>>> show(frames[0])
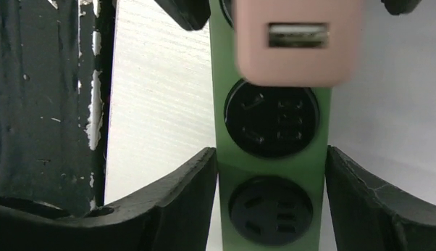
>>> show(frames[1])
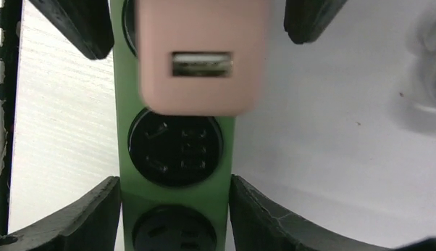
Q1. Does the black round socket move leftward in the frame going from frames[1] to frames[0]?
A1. no

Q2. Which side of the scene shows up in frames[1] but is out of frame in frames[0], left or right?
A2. right

